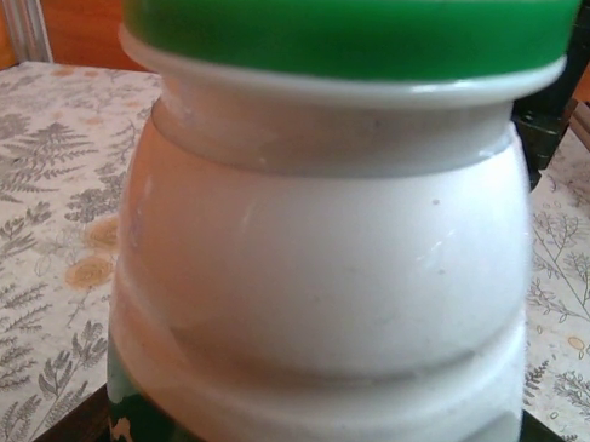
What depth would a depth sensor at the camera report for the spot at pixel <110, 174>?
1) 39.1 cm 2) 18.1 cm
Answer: 1
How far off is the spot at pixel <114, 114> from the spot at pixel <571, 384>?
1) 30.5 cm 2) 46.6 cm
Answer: 2
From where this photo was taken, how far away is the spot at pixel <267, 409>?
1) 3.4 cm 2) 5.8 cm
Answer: 2
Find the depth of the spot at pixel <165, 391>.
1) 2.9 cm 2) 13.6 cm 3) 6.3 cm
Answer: 3
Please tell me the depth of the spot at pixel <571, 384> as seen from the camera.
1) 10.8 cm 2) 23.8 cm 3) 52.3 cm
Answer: 2
